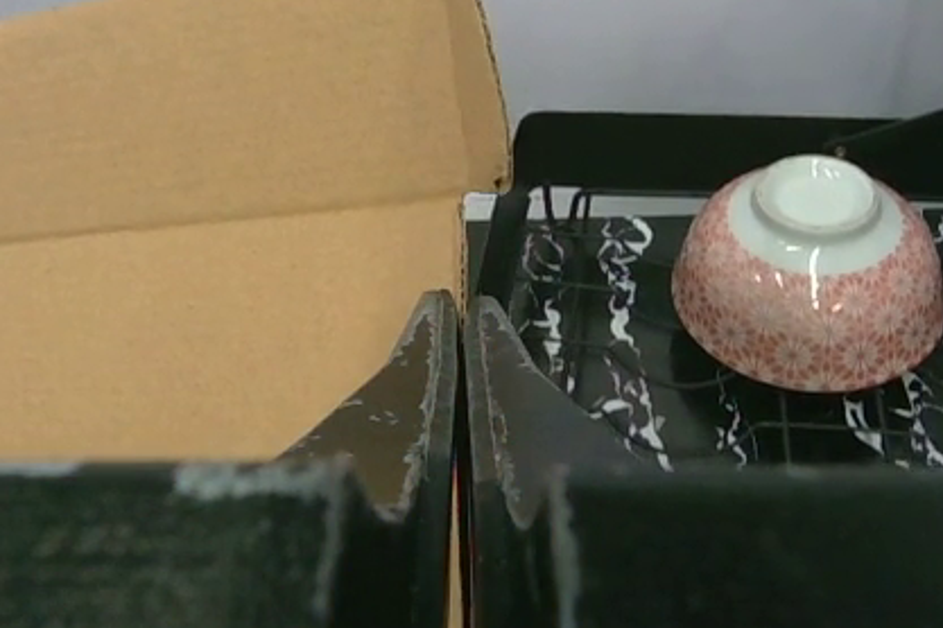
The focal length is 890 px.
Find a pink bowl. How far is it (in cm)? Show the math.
Location: (806, 276)
Endpoints: (777, 385), (856, 168)
Span in the image = √((856 − 777)² + (385 − 168)²) = 231 px
Actual span ≈ 9.5 cm
Depth = focal length × actual span / span in the image = 890 × 9.5 / 231 = 36.6 cm
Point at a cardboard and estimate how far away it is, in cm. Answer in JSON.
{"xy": [136, 224], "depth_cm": 21.1}
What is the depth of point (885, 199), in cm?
36.4
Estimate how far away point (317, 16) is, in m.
0.196
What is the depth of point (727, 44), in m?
0.449
